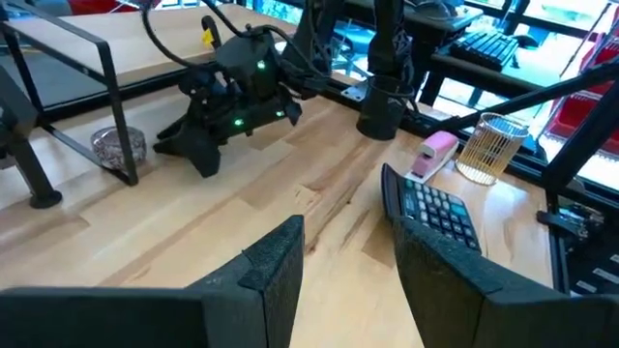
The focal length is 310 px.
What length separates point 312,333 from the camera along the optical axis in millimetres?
307

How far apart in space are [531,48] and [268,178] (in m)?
1.346

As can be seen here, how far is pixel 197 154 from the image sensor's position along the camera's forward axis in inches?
16.01

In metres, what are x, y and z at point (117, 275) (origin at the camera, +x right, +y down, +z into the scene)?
(-0.199, 0.101, 0.317)

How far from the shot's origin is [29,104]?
0.280 metres

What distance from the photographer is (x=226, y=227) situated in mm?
392

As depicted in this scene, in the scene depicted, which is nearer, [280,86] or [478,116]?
[280,86]

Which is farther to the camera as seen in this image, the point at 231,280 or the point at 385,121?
the point at 385,121

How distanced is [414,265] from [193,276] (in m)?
0.303

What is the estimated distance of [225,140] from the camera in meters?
0.455

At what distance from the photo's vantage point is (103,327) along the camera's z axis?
0.121ft

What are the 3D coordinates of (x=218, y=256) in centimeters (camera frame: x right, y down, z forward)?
(-10.8, 9.1, 35.6)

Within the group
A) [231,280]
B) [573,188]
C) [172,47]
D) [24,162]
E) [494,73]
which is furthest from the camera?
[494,73]

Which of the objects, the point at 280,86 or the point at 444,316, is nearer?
the point at 444,316

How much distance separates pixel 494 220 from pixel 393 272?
228 mm

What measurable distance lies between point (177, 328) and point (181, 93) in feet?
2.268

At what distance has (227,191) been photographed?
1.453ft

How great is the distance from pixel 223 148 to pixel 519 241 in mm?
487

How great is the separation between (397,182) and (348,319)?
0.223 m

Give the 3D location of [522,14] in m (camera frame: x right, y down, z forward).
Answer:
(1.916, -1.486, 2.820)

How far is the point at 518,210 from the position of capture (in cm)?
53.4

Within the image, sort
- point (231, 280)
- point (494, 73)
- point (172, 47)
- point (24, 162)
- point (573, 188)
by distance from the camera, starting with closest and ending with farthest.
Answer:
point (231, 280)
point (24, 162)
point (172, 47)
point (573, 188)
point (494, 73)

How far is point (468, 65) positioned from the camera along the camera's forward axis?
948 millimetres
